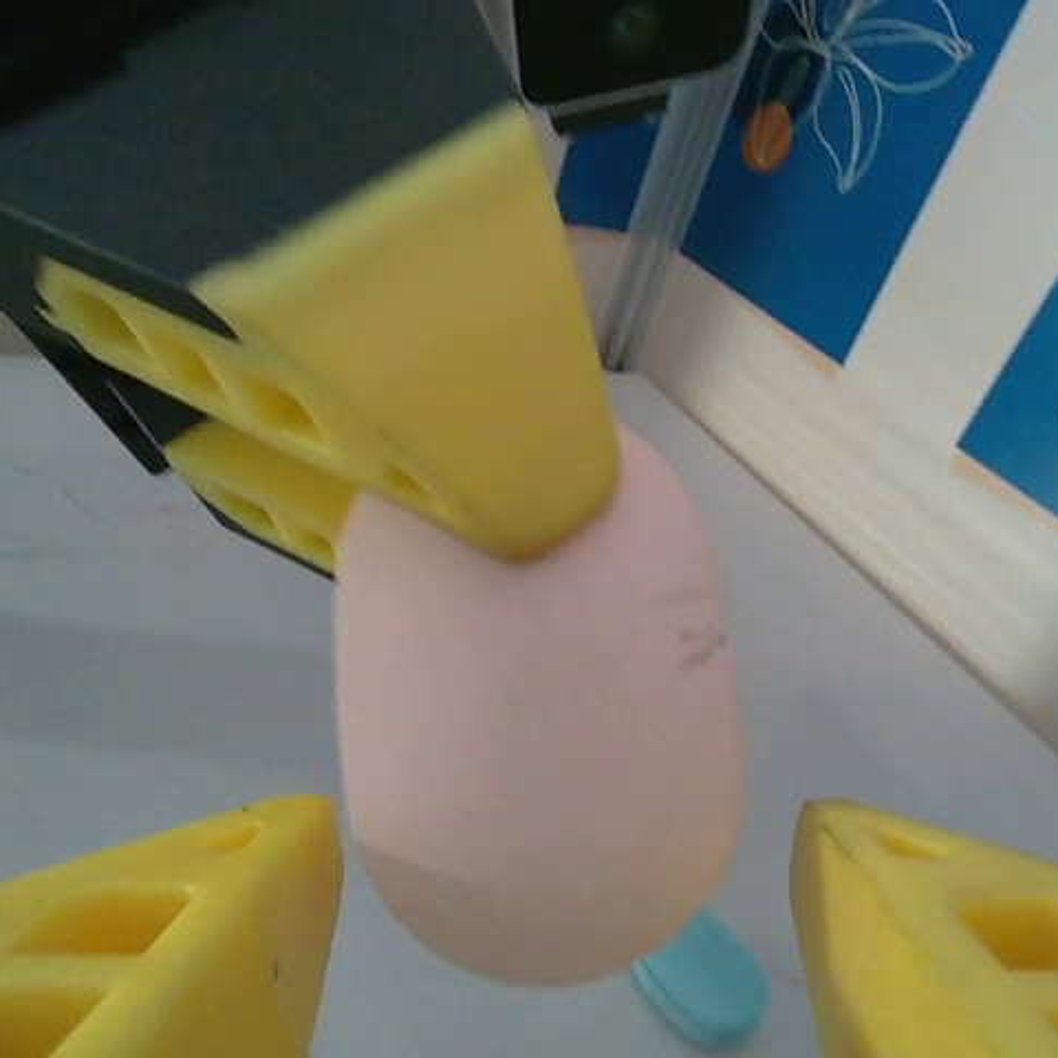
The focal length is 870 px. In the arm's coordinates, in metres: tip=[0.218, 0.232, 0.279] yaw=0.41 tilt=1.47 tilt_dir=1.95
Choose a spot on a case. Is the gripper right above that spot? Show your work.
Case: at (536, 750)
Going straight down, the gripper lands at: (568, 838)
Offset right in the image ≈ -0.008 m
Offset up in the image ≈ -0.004 m
Image right, in the arm's axes = (cos(yaw), sin(yaw)) = (cos(0.41), sin(0.41)) = (0.917, 0.399)
Image up, in the arm's axes = (-sin(yaw), cos(yaw)) = (-0.399, 0.917)
Move = offset right * image right + offset up * image up = -0.008 * (0.917, 0.399) + (-0.004) * (-0.399, 0.917) = (-0.006, -0.007) m
New position = tip + move = (0.218, 0.232) + (-0.006, -0.007) = (0.212, 0.225) m
Length of the move = sqrt((-0.006)^2 + (-0.007)^2) = 0.009 m
Lined up (within 0.02 m)? 0.009 < 0.02, so yes
